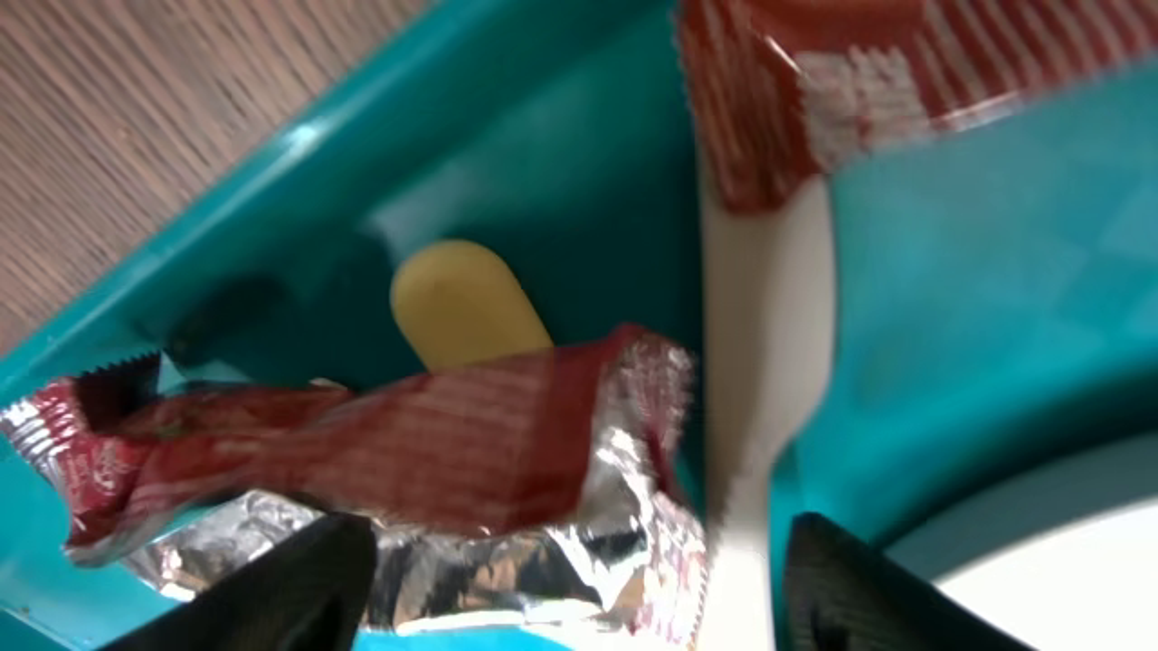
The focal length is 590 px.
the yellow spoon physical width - 2 cm
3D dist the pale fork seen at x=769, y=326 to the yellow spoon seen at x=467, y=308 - 5 cm
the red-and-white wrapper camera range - 9 cm
